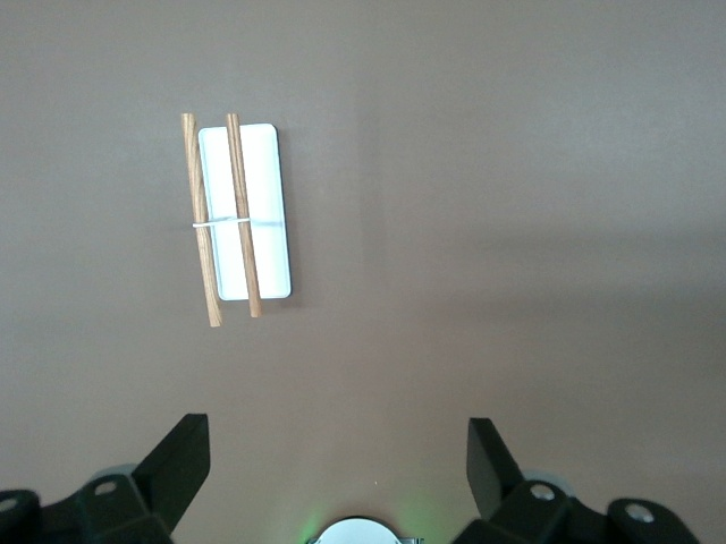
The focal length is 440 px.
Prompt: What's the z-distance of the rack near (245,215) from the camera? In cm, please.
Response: The camera is 51.5 cm from the rack near (245,215).

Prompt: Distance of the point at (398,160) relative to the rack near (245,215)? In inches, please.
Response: Around 8.6 in, point to point.

